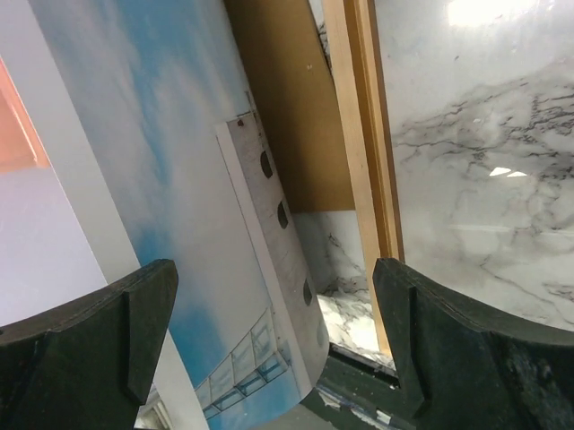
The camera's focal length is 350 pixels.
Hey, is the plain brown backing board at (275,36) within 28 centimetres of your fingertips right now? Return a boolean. true
